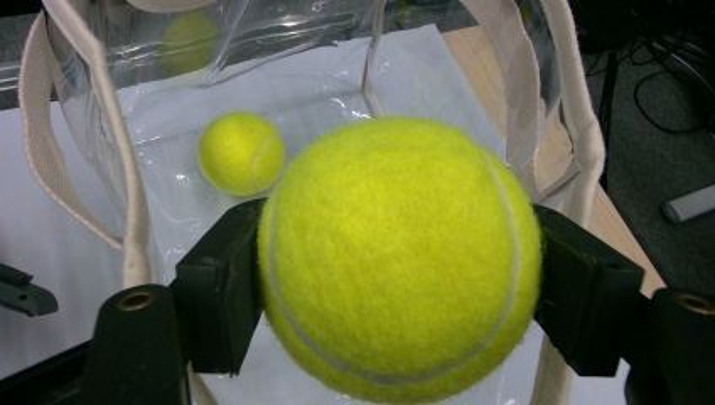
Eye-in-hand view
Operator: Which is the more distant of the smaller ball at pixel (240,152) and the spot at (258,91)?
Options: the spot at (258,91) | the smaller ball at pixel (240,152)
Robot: the spot at (258,91)
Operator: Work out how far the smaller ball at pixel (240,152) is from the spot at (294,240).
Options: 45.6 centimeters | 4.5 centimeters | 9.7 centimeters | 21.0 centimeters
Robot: 21.0 centimeters
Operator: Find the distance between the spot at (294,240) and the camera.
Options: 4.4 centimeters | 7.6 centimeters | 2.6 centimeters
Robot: 7.6 centimeters
